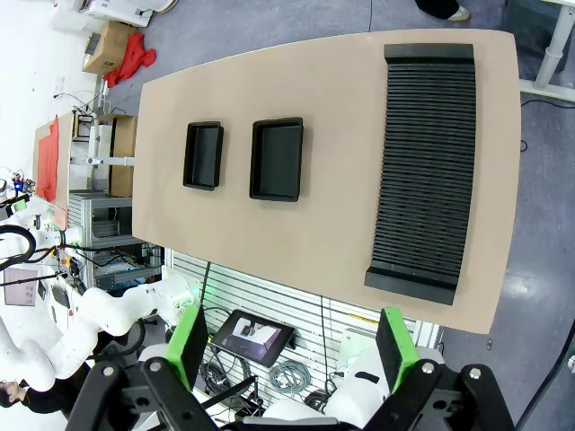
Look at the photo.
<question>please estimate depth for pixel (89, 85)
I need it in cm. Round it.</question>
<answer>288</answer>
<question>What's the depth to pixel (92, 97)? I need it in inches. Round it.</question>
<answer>116</answer>
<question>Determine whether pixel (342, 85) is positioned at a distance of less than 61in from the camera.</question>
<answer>Yes</answer>
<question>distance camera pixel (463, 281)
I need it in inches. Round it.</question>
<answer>22</answer>
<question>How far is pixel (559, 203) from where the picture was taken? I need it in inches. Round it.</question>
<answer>41</answer>
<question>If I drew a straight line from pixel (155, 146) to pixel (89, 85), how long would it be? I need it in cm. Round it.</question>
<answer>284</answer>
